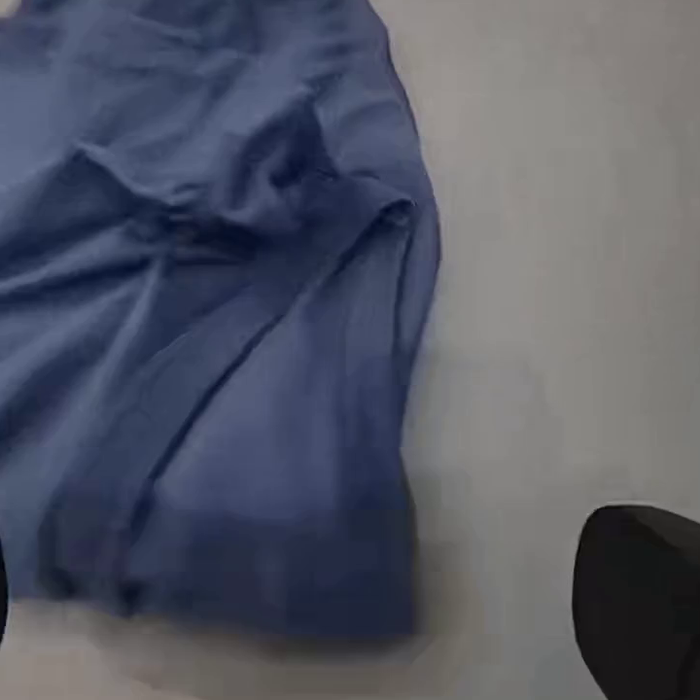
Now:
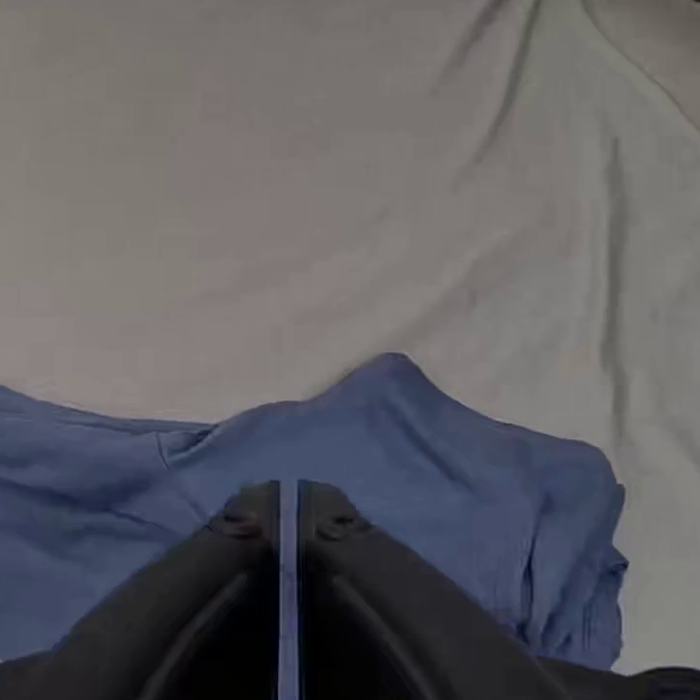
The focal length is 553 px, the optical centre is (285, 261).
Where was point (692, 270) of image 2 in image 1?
[585, 110]
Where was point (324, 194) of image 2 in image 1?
out of view
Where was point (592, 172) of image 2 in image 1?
out of view
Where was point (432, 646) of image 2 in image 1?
on the gripper
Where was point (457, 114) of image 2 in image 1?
out of view
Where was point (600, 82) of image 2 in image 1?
out of view
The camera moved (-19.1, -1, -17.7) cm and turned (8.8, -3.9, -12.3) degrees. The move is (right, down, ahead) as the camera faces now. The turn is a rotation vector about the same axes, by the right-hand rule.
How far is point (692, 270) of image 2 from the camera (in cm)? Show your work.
In image 1: (585, 110)
Lens distortion: too large to triangulate
Depth ≈ 38.4 cm
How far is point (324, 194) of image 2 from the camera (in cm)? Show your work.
In image 1: out of view, so can't triangulate
Depth ≈ 46.1 cm
